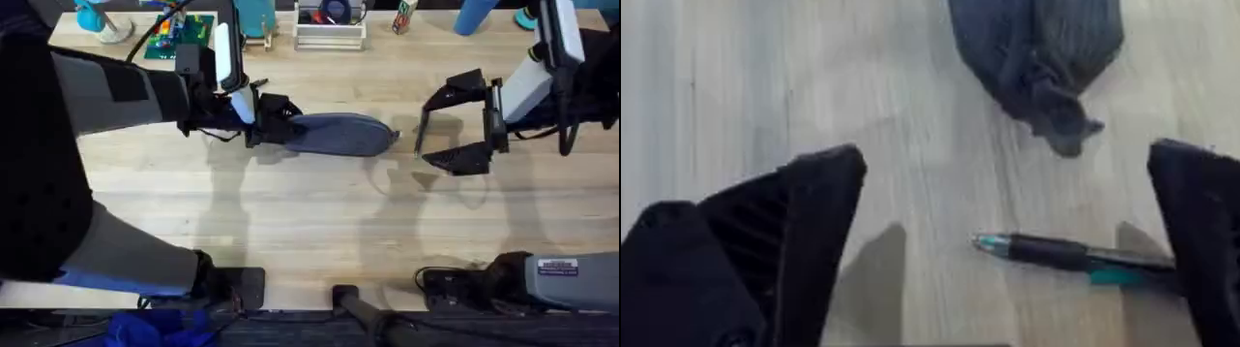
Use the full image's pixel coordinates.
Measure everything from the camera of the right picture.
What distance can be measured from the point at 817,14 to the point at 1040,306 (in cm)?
17.8

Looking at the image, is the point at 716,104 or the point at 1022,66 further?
the point at 716,104

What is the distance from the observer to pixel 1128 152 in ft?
0.96

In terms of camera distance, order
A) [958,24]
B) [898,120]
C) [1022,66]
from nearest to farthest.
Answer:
[1022,66], [958,24], [898,120]

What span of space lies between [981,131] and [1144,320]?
0.368ft

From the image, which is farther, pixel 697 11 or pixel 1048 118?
pixel 697 11

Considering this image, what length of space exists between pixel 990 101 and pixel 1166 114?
3.38 inches

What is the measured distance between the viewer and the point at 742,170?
0.30 m

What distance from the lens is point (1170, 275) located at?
10.77 inches

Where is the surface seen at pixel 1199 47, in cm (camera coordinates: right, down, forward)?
(13.5, -6.3, 30.1)

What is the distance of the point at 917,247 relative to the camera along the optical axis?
11.47 inches

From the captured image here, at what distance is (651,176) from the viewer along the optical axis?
0.31 m

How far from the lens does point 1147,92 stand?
0.977 feet

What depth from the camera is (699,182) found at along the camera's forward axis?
30.6 centimetres

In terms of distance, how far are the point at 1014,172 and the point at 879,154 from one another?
6.4 cm

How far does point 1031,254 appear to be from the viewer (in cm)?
28.0

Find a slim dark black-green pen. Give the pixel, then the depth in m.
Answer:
(1073, 258), 0.277 m

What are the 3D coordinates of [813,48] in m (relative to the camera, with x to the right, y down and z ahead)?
(-0.057, -0.062, 0.316)
